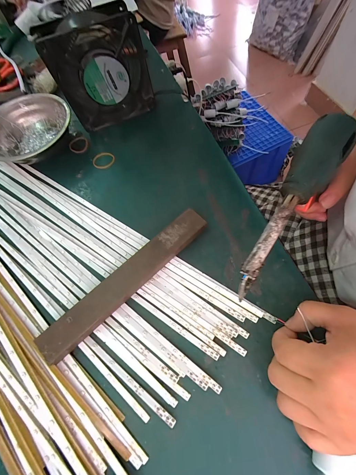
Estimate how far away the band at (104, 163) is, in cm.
32.2
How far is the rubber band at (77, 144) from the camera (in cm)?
33.7
